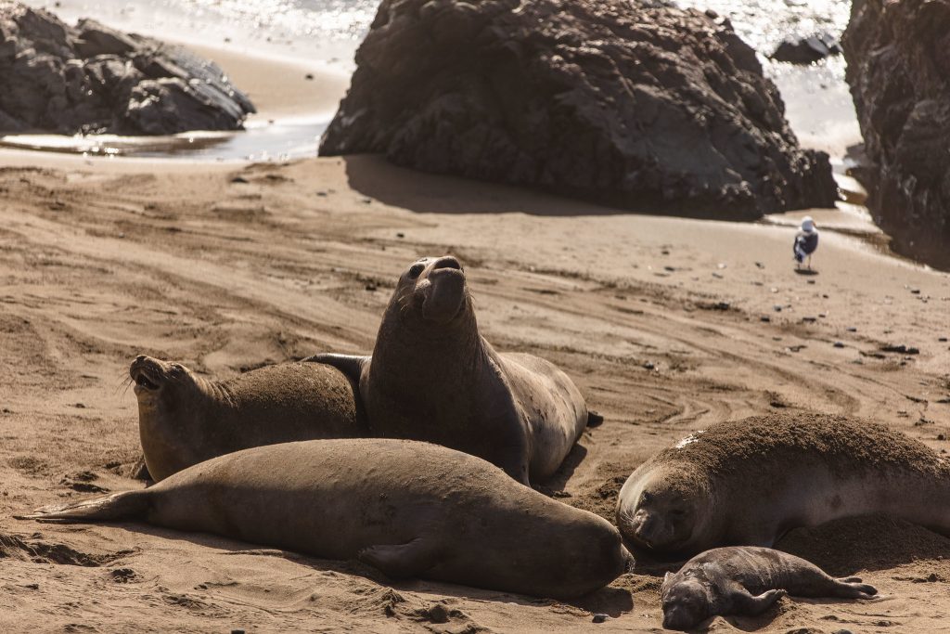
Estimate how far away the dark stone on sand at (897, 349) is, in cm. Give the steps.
Edge pixels: (879, 347), (919, 351)
Real size: about 31.5 cm
Size in pixels = sqrt((919 - 879)^2 + (351 - 347)^2) = 40 px
Focal length: about 2440 px
Distance from the camera = focal length * real size / size in pixels = 2440 * 31.5 / 40 = 1921.5 cm
